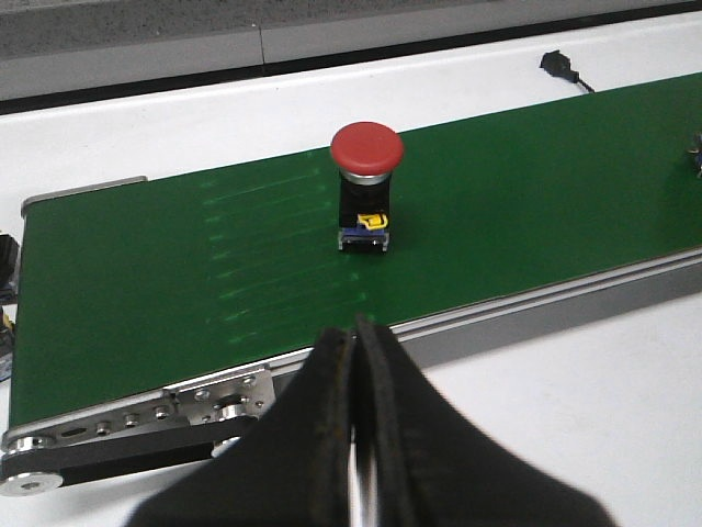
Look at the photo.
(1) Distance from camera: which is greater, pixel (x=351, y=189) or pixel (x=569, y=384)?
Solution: pixel (x=569, y=384)
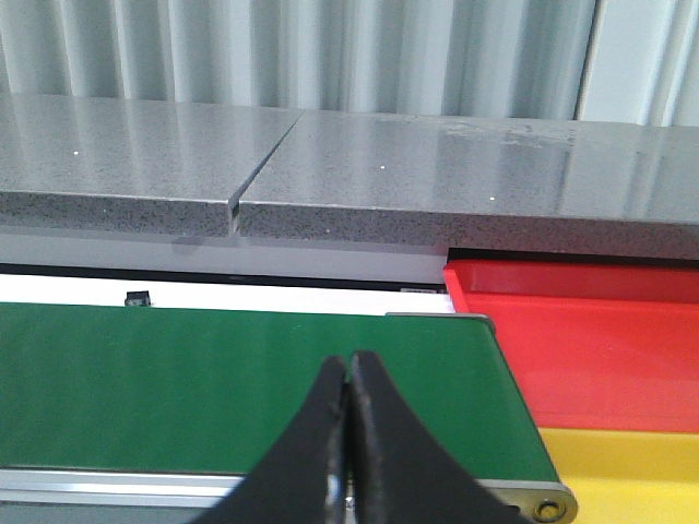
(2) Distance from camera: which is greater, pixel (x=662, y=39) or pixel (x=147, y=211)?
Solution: pixel (x=662, y=39)
